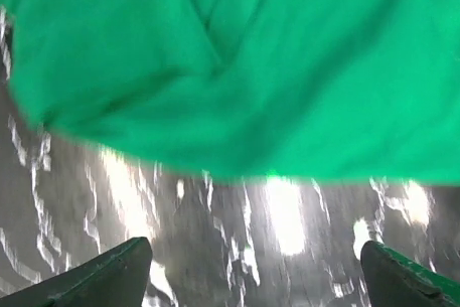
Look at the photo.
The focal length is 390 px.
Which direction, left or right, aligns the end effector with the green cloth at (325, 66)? Right.
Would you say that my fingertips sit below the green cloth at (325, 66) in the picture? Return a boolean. True.
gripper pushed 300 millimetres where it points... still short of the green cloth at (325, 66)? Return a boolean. False
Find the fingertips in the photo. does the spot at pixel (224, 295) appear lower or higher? Lower.
